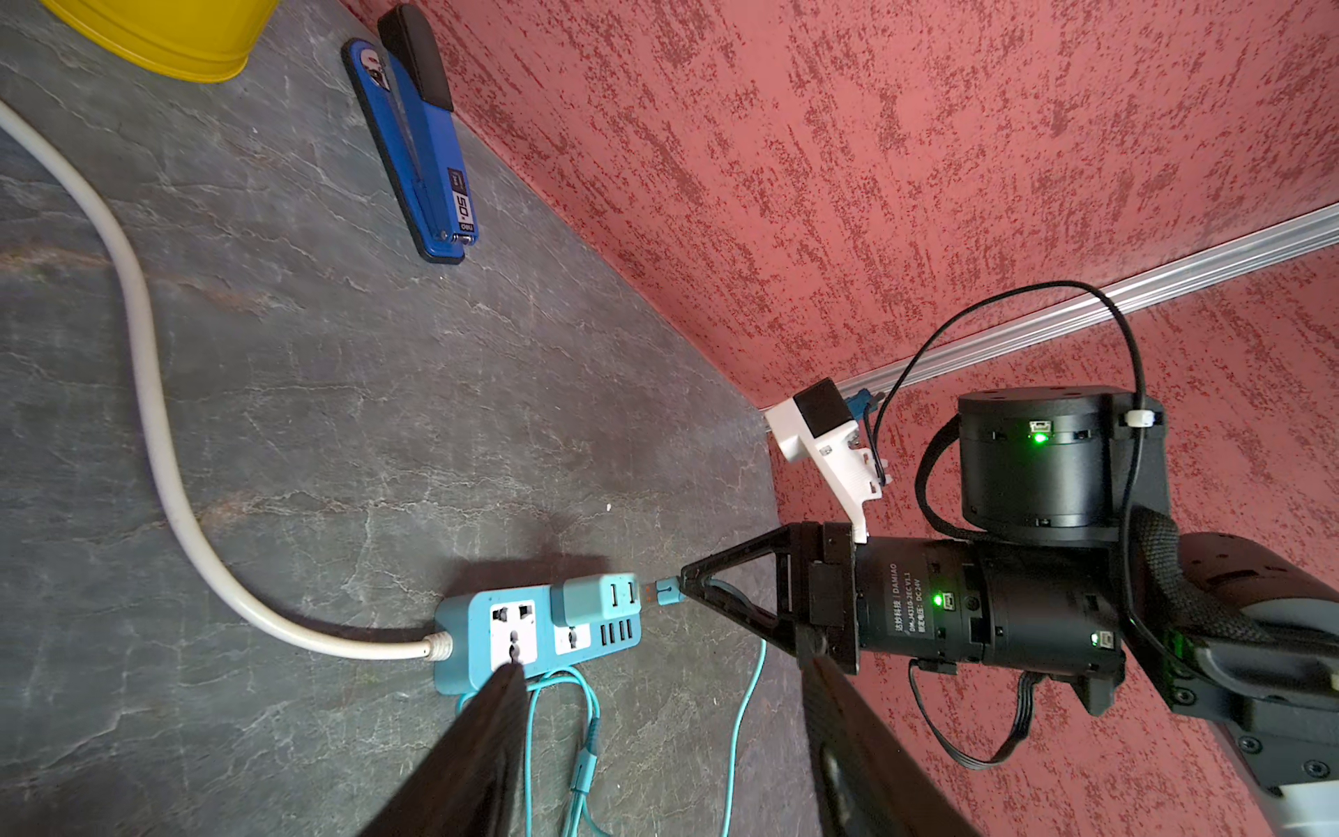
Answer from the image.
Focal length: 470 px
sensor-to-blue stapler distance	32.0 centimeters
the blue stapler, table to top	5.6 centimeters
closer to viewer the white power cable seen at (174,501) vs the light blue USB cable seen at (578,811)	the white power cable
